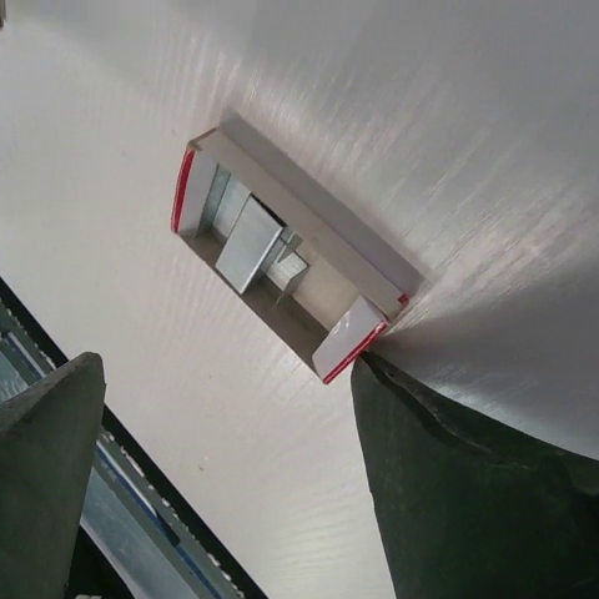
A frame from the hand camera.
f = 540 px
Operator: Determine the left-right offset of the box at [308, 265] from the fingertips.
Robot: Right 22 mm.
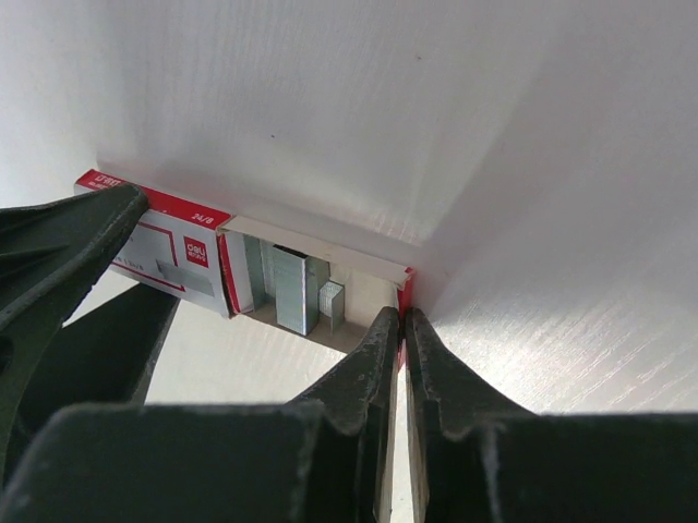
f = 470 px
Operator: Determine the left-right offset of the box at [172, 256] from the fingertips.
Robot: Left 81 mm.
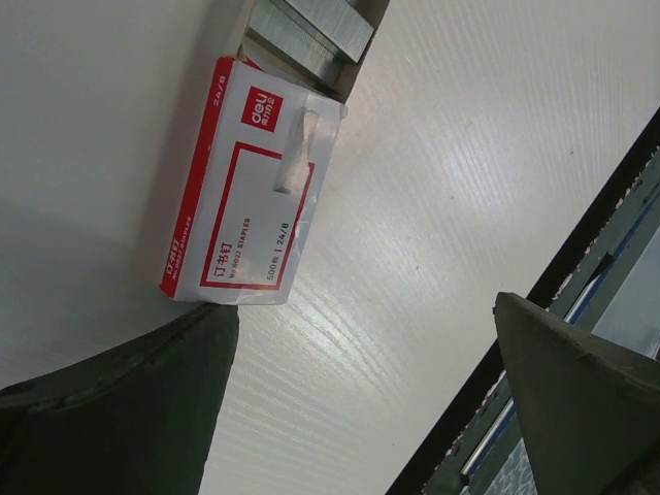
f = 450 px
Operator: Determine the left-right offset of the box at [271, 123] from the fingertips.
Robot: Left 26 mm.
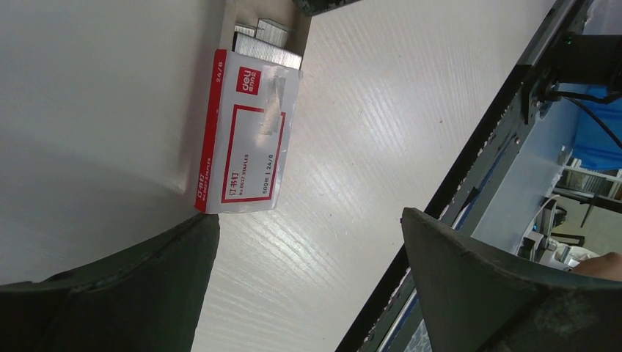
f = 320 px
Operator: Determine the left-right offset of the box at [253, 89] from the fingertips.
Robot: Left 23 mm.
